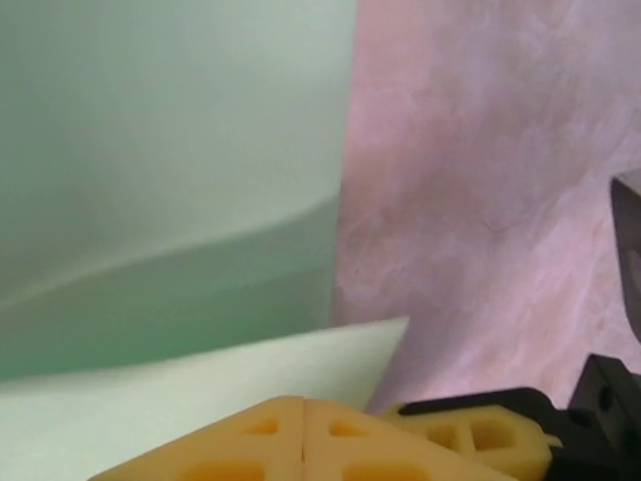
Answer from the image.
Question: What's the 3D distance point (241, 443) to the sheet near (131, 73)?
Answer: 6.5 centimetres

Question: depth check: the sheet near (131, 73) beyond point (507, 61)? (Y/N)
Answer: N

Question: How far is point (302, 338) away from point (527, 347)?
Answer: 15.6 centimetres

